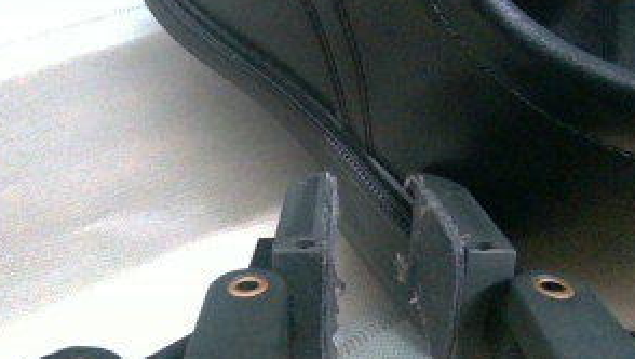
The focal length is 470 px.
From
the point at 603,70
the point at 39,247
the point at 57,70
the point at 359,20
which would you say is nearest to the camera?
the point at 603,70

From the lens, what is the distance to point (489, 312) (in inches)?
2.90

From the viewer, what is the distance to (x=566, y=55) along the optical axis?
0.066 meters

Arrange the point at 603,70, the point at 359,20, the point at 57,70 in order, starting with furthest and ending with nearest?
1. the point at 57,70
2. the point at 359,20
3. the point at 603,70

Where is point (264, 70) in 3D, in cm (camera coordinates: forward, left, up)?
(12.7, 1.4, 2.9)

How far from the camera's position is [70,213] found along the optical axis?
17.5cm

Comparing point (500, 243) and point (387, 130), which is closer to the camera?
point (500, 243)

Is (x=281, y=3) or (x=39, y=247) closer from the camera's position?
(x=281, y=3)

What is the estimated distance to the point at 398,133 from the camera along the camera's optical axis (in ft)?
0.321

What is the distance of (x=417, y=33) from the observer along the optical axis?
82mm

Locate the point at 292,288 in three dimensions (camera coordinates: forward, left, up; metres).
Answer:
(0.075, 0.004, -0.018)

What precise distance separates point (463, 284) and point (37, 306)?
14.0 centimetres

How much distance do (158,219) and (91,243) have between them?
0.94 inches

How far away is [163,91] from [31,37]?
0.089 metres

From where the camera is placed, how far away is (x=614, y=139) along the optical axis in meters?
0.067

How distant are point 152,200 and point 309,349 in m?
0.120

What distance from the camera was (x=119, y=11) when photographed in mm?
264

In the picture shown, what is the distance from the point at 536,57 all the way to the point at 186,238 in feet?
0.433

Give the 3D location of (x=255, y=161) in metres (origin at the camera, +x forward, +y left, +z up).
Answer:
(0.191, 0.025, 0.007)

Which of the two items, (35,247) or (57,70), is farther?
(57,70)

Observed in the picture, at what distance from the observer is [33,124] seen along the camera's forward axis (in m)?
0.207

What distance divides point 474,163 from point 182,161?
134 millimetres

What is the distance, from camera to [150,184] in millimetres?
183
